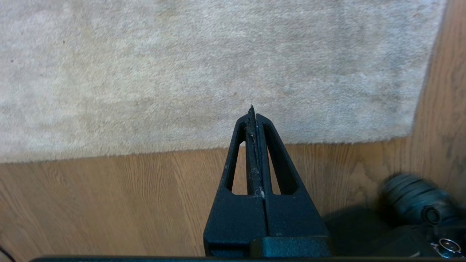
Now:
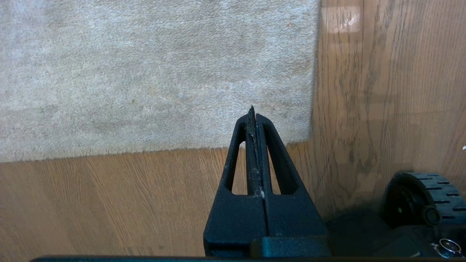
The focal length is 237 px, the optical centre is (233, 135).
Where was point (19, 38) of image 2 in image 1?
[126, 28]
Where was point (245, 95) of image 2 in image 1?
[356, 88]
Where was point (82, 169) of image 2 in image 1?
[165, 164]
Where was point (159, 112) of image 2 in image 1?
[261, 106]
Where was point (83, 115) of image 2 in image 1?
[179, 108]
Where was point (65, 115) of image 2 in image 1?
[160, 108]
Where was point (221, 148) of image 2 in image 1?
[316, 143]
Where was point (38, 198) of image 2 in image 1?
[114, 194]
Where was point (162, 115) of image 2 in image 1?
[263, 109]
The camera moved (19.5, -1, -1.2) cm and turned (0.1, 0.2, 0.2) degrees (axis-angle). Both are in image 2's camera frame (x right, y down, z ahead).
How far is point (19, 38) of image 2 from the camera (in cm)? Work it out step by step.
Match in image 1: (126, 28)
Lens distortion: small
Without the rotation = (126, 28) rotated by (-0.1, -0.2, -0.2) degrees = (125, 29)
Shift in x = 125 - 19 = 106 px
Pixels from centre = 125 - 233 = -108 px
Depth = (focal length * move right - pixels from centre * move ahead) / shift = (237 * 19.5 - (-108) * (-1.2)) / 106 = (4621.5 - 129.6) / 106 = 4491.9 / 106 = 42.4 cm
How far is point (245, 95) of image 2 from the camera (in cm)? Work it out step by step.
Match in image 1: (356, 88)
Lens distortion: small
Without the rotation = (356, 88) rotated by (-0.1, -0.2, -0.2) degrees = (355, 88)
Shift in x = 355 - 245 = 110 px
Pixels from centre = 355 - 233 = 122 px
Depth = (focal length * move right - pixels from centre * move ahead) / shift = (237 * 19.5 - 122 * (-1.2)) / 110 = (4621.5 - (-146.4)) / 110 = 4767.9 / 110 = 43.3 cm
